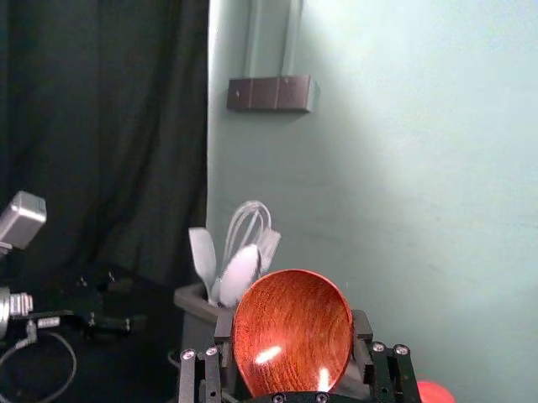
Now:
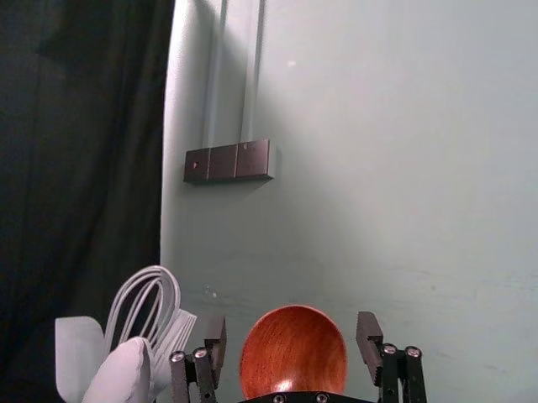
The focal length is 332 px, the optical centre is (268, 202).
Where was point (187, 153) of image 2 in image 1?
[230, 81]
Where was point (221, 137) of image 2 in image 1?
[262, 68]
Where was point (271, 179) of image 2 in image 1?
[308, 112]
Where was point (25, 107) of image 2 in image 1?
[91, 36]
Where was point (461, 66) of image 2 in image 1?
[505, 16]
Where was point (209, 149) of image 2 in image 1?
[251, 80]
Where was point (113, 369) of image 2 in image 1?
[241, 261]
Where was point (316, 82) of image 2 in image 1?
[360, 19]
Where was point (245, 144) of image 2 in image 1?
[286, 79]
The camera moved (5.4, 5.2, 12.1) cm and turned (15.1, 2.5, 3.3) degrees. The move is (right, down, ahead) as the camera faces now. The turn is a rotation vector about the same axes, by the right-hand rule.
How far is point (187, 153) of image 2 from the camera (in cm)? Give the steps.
Match in image 1: (230, 81)
Lens distortion: small
With the camera's turn undone = (230, 81) rotated by (-15.1, -2.5, -3.3) degrees = (214, 176)
Parallax in x = 214 - 187 = 27 px
Pixels from centre = 214 - 268 = -54 px
Depth = (focal length * move right - pixels from centre * move ahead) / parallax = (332 * 5.4 - (-54) * 12.1) / 27 = (1792.8 - (-653.4)) / 27 = 2446.2 / 27 = 90.6 cm
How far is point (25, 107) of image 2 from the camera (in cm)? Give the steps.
Match in image 1: (91, 36)
Lens distortion: small
With the camera's turn undone = (91, 36) rotated by (-15.1, -2.5, -3.3) degrees = (82, 142)
Parallax in x = 82 - 25 = 57 px
Pixels from centre = 82 - 268 = -186 px
Depth = (focal length * move right - pixels from centre * move ahead) / parallax = (332 * 5.4 - (-186) * 12.1) / 57 = (1792.8 - (-2250.6)) / 57 = 4043.4 / 57 = 70.9 cm
